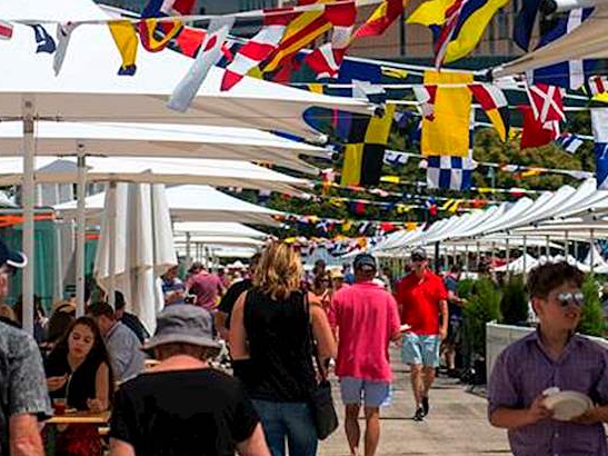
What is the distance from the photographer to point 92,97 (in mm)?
12258

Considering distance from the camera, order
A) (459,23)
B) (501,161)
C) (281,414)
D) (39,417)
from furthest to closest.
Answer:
(501,161), (459,23), (281,414), (39,417)

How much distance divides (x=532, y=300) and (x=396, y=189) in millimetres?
53324

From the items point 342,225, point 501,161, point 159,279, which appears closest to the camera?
point 159,279

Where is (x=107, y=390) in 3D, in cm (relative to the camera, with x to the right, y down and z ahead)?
(-115, 95, 1219)

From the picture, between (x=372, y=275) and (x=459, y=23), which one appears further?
(x=372, y=275)

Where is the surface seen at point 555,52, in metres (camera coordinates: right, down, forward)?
(1.05, -0.73, 8.63)

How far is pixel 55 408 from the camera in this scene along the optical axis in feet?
40.4

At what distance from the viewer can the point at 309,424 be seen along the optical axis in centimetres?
1091

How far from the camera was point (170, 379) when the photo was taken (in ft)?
21.4

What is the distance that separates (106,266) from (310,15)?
858cm

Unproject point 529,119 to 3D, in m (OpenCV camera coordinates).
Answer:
(2.15, -1.04, 19.81)

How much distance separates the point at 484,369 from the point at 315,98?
596 inches

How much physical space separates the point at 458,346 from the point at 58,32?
19070 mm

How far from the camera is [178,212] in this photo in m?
32.8

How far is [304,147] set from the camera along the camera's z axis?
16069 mm

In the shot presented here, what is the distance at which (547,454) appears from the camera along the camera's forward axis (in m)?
7.97

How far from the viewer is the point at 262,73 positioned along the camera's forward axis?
15.1 metres

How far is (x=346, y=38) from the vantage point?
1327 centimetres

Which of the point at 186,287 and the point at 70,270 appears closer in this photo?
the point at 186,287

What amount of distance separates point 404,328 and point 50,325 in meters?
6.43

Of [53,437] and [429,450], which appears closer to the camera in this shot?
[53,437]

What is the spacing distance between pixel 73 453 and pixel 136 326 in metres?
3.74
